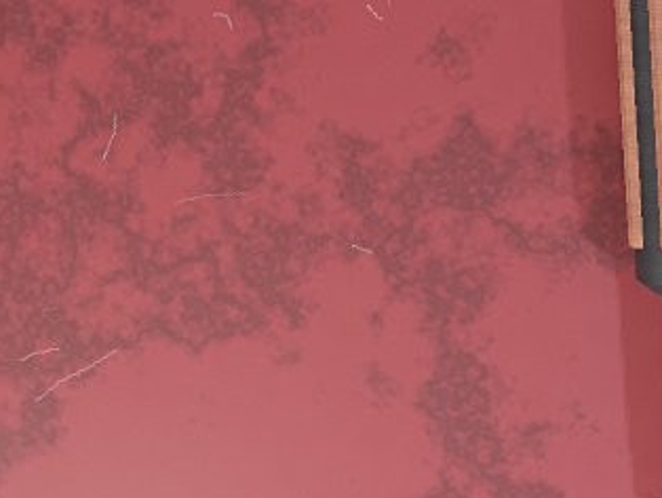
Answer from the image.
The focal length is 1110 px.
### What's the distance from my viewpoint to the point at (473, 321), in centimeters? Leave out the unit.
23.4

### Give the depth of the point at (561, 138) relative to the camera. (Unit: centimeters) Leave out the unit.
22.6

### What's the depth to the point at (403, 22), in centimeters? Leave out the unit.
22.4

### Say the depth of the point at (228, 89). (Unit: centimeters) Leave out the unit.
22.9

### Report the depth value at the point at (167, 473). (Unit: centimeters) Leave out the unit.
24.5

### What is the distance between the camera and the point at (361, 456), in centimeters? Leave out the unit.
24.1

